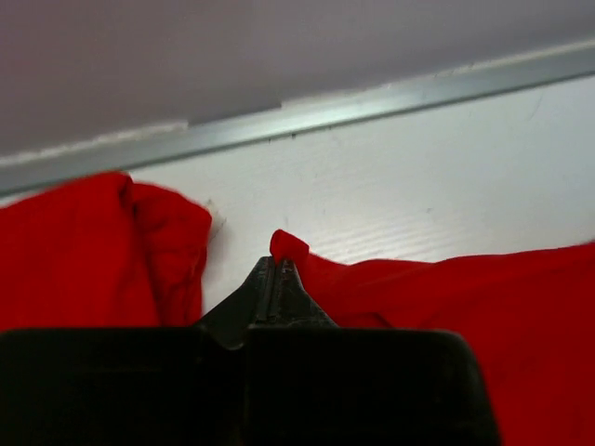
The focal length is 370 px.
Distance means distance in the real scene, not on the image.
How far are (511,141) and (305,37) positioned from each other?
16.0 cm

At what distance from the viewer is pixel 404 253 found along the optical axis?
0.243m

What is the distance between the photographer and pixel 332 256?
0.807ft

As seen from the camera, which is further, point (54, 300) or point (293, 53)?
point (293, 53)

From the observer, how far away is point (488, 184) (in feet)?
0.816

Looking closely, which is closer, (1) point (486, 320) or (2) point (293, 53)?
(1) point (486, 320)

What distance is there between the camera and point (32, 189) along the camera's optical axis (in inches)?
11.04

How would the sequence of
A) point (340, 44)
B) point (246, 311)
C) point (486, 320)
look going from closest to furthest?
1. point (246, 311)
2. point (486, 320)
3. point (340, 44)

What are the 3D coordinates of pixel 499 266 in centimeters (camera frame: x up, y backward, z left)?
(-2.4, -22.3, -12.9)

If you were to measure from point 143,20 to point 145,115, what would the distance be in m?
0.094

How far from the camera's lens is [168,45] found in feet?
0.695

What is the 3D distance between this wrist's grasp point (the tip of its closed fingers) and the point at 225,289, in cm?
10.8

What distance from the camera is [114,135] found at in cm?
29.0

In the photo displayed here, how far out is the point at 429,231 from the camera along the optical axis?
245 millimetres

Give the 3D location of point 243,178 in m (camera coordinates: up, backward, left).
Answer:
(0.034, -0.263, 0.034)

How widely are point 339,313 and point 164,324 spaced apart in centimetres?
10.0

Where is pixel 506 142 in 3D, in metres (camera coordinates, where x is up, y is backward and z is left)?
(0.059, -0.254, -0.152)

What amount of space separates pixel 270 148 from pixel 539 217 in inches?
7.49

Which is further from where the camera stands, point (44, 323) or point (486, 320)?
point (486, 320)

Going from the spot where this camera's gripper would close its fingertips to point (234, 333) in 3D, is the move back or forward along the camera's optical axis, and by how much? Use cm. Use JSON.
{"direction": "back", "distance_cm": 7.4}

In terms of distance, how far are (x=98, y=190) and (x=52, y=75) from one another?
0.099 metres

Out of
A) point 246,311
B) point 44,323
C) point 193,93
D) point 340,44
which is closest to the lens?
point 246,311

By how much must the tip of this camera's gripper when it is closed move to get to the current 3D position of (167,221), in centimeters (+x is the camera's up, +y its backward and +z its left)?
(2.0, -5.8, 6.4)

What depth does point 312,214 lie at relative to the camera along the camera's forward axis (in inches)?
9.97

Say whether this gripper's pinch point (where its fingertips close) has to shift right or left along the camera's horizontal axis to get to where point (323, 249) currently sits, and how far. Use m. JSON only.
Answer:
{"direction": "right", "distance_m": 0.028}

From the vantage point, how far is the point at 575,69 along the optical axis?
10.43 inches

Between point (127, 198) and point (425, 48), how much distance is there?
0.732 ft
